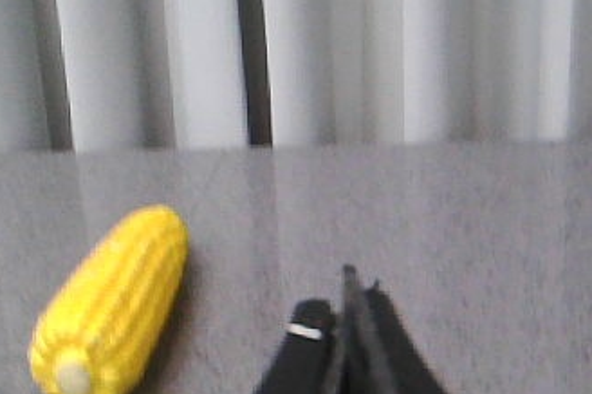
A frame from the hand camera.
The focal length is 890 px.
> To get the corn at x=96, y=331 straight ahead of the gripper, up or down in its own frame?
Down
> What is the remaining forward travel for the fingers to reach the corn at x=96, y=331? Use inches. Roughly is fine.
9 inches
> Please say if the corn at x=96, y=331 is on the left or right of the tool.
Left
